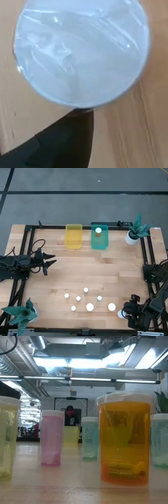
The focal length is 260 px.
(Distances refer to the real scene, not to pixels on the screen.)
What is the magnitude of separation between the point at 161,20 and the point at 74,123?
0.086m

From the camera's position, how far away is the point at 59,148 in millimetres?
69

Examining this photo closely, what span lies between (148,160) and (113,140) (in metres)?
0.023

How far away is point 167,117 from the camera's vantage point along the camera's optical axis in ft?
0.456

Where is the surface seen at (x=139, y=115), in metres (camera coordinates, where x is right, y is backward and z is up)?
(0.032, -0.144, -0.018)

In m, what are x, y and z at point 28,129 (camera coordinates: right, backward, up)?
(-0.033, -0.165, -0.027)

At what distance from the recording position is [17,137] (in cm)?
16.7

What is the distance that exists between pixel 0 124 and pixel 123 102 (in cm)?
7.8

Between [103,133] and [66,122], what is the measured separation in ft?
0.225

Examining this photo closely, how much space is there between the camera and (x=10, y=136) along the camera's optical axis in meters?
0.168

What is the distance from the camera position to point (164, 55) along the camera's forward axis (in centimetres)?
13.8

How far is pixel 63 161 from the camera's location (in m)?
0.069

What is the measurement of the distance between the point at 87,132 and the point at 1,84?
9.6 cm

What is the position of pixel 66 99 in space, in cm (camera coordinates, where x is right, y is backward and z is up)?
(-0.5, -9.0, -0.5)

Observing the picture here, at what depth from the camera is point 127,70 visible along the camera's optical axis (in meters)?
0.085

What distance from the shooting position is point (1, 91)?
17.0cm

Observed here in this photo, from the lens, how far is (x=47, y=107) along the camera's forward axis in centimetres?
16.1
